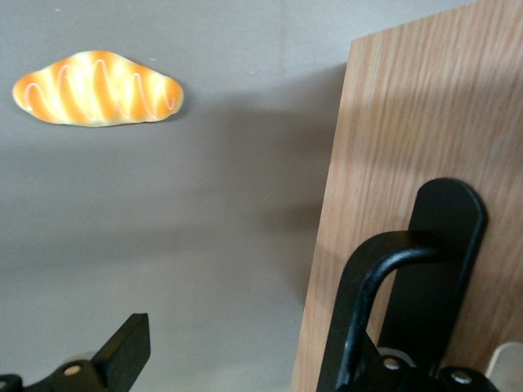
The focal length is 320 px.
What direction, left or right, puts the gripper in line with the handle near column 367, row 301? Right
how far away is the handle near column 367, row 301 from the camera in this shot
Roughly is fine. 5 inches
